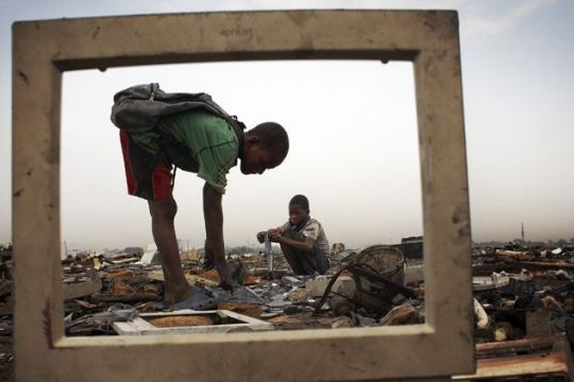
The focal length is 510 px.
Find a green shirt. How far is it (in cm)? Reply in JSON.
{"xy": [195, 144], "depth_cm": 154.5}
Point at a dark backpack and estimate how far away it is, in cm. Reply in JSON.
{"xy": [162, 105], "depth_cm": 153.0}
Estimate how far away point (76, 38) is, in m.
0.773
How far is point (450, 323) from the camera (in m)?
0.766
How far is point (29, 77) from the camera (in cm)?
76.1
